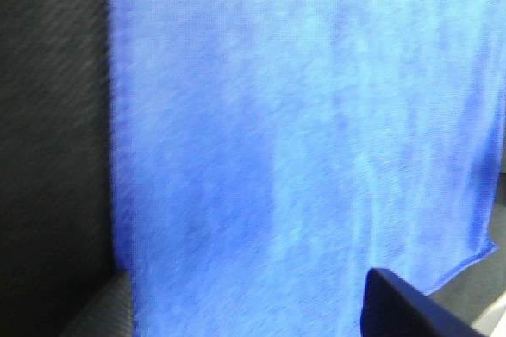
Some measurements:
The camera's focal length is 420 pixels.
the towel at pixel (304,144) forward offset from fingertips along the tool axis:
6cm
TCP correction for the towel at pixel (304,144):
right: 2cm / up: 3cm
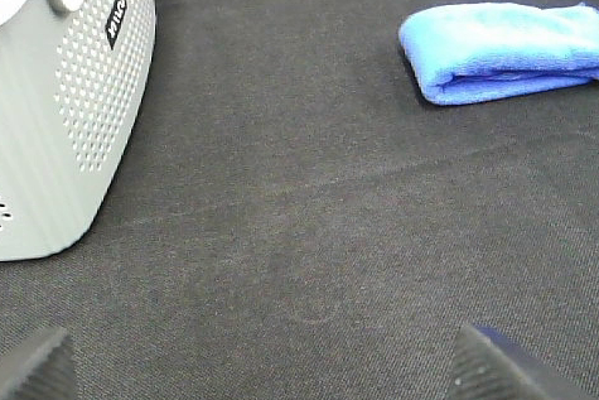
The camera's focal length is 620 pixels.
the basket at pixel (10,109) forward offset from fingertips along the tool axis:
24cm
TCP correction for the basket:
left: 13cm / up: 0cm
